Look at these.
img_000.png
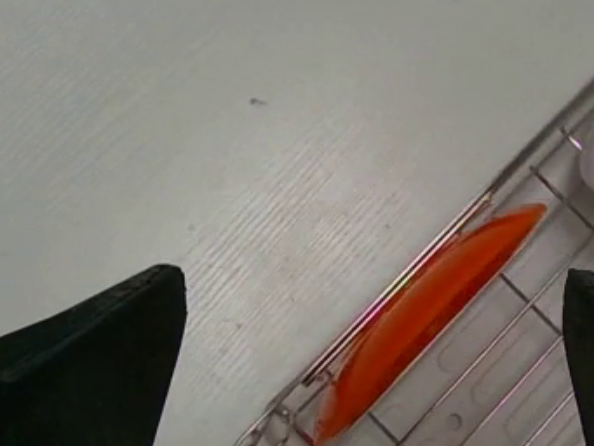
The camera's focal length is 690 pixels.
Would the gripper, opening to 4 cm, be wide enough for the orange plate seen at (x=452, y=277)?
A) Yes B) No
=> A
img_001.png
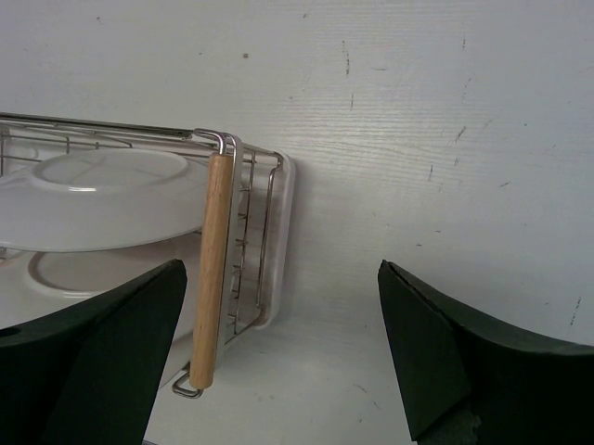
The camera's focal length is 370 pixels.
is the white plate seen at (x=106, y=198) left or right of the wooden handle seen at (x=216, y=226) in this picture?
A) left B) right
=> A
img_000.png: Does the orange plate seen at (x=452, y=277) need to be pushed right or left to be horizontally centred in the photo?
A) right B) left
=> B
